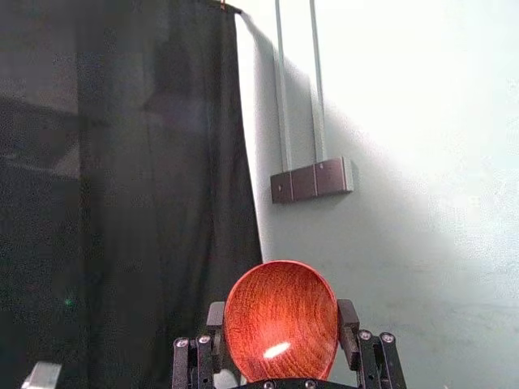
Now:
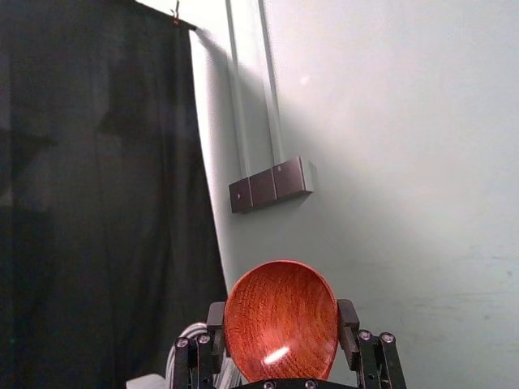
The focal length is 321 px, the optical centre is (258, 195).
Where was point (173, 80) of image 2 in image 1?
[218, 68]
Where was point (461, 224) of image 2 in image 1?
[501, 240]
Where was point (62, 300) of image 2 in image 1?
[121, 277]
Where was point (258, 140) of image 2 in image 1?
[301, 134]
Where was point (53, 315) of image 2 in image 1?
[115, 290]
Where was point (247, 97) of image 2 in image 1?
[292, 90]
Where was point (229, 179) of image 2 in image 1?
[270, 170]
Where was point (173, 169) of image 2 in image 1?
[217, 158]
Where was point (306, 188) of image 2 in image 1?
[346, 187]
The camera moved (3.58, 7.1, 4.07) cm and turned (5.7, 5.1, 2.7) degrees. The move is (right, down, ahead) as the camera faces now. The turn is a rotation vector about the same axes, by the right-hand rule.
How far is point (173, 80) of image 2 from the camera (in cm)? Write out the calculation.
In image 1: (218, 68)
Lens distortion: small
Without the rotation = (218, 68) rotated by (-5.7, -5.1, -2.7) degrees = (185, 105)
Shift in y = 105 − 80 = 25 px
Pixels from centre = 105 − 195 = -90 px
Depth = (focal length × move down − pixels from centre × move ahead) / shift = (321 × 7.1 − (-90) × 4.07) / 25 = (2279.1 − (-366.3)) / 25 = 2645.4 / 25 = 105.8 cm
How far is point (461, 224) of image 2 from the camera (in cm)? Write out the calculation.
In image 1: (501, 240)
Lens distortion: small
Without the rotation = (501, 240) rotated by (-5.7, -5.1, -2.7) degrees = (465, 259)
Shift in y = 259 − 224 = 35 px
Pixels from centre = 259 − 195 = 64 px
Depth = (focal length × move down − pixels from centre × move ahead) / shift = (321 × 7.1 − 64 × 4.07) / 35 = (2279.1 − 260.48) / 35 = 2018.62 / 35 = 57.7 cm
